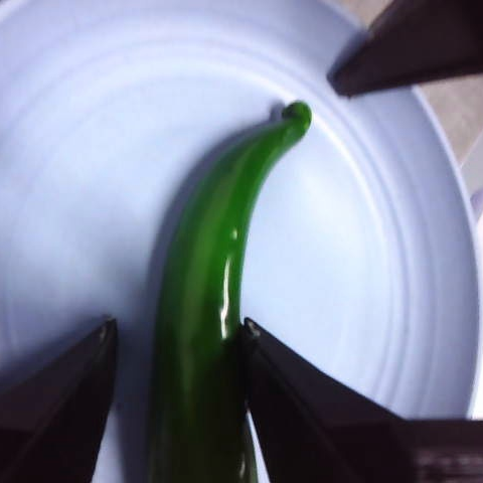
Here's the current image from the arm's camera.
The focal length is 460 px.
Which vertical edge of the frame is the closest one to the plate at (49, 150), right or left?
left
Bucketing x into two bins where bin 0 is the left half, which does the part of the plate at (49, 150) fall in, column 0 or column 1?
column 0
